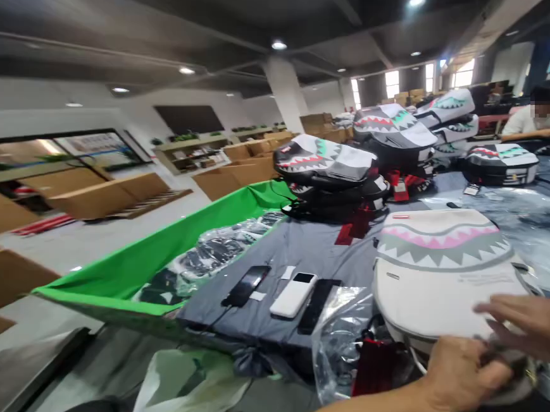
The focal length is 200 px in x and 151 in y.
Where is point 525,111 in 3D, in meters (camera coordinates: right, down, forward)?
(1.798, -0.964, 0.912)

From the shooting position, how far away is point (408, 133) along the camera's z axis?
80.9 centimetres

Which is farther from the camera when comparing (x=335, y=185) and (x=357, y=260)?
(x=335, y=185)

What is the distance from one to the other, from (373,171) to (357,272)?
1.728 ft

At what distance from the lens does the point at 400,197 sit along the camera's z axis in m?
0.849

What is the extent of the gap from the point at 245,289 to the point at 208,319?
4.63 inches

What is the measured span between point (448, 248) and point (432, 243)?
0.042 meters

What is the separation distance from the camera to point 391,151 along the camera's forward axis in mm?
855

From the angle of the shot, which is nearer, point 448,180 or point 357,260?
point 357,260

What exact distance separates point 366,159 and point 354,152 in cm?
7.7

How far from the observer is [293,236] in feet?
2.909

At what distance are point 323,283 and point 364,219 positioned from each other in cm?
35.6

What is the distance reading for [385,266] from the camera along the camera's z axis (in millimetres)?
432

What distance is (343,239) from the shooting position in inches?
29.17

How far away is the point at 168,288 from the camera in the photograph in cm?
190.2

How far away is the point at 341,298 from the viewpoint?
0.487m

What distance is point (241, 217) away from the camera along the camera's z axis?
9.610 ft

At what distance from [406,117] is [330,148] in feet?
1.552

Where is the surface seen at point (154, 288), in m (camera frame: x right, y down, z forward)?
(-0.854, 0.857, 2.020)

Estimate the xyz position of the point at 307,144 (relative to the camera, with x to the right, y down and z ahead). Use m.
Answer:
(0.150, -0.395, 0.971)
